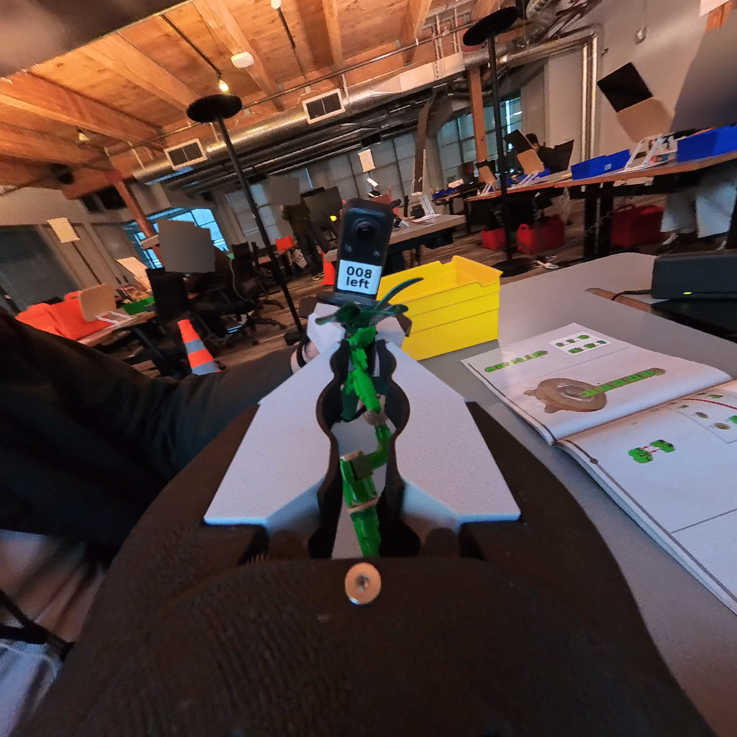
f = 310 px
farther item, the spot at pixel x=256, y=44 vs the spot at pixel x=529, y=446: The spot at pixel x=256, y=44
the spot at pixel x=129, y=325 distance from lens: 2.25 metres
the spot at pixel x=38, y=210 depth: 4.95 metres
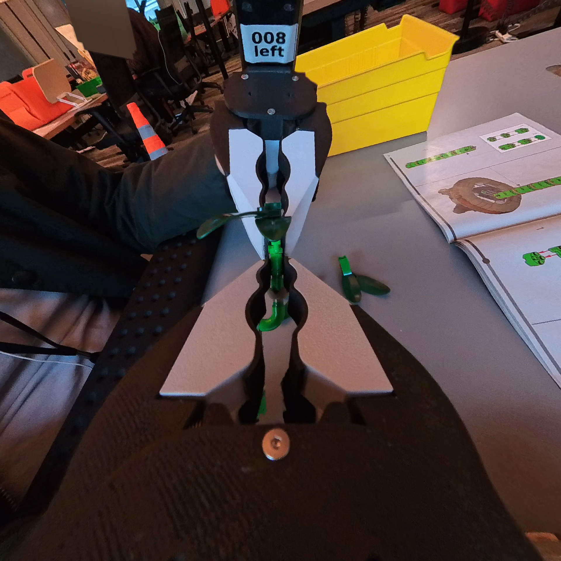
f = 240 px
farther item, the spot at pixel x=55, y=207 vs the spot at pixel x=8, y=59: The spot at pixel x=8, y=59
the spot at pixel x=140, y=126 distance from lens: 1.28 metres
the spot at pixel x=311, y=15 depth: 1.16 metres
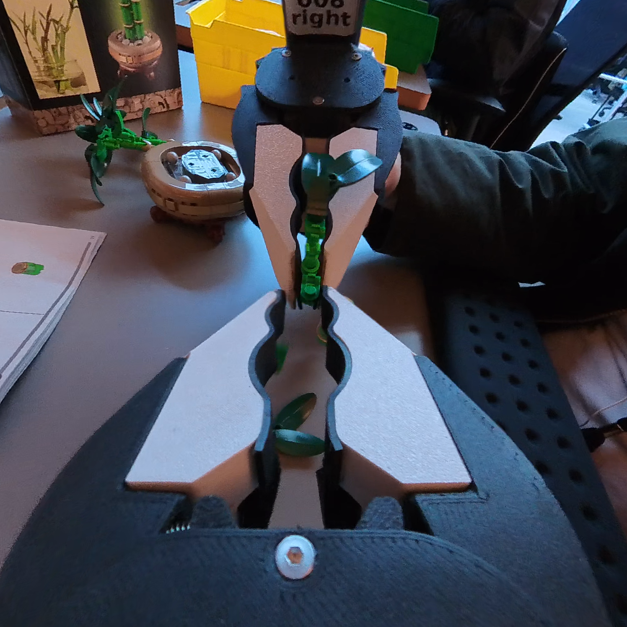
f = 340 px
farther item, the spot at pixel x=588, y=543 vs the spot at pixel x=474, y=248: The spot at pixel x=474, y=248
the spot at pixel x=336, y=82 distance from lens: 0.19 metres
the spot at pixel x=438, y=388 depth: 0.08 metres
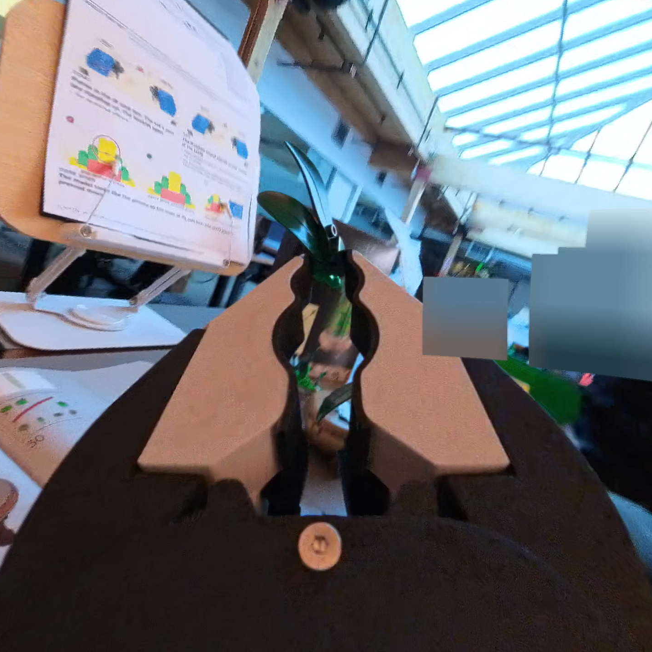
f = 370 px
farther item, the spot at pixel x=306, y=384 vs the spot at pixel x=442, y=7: The spot at pixel x=442, y=7
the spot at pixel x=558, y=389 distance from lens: 0.89 metres
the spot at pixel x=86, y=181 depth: 0.37 metres
